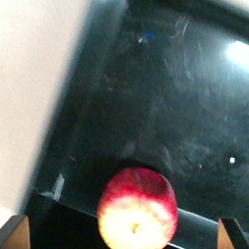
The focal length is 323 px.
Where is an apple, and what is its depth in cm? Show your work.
Position in the image: (136, 210)
Endpoints: (97, 215), (177, 209)
Size in the image = √((177 − 97)² + (215 − 209)²) = 80 px
True size ≈ 6.4 cm
Depth = focal length × true size ÷ size in the image = 323 × 6.4 ÷ 80 = 25.8 cm
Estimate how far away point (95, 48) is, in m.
0.270
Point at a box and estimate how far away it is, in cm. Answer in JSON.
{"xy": [150, 100], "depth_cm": 29.0}
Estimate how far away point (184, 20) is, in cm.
27.0
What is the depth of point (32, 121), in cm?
30.3
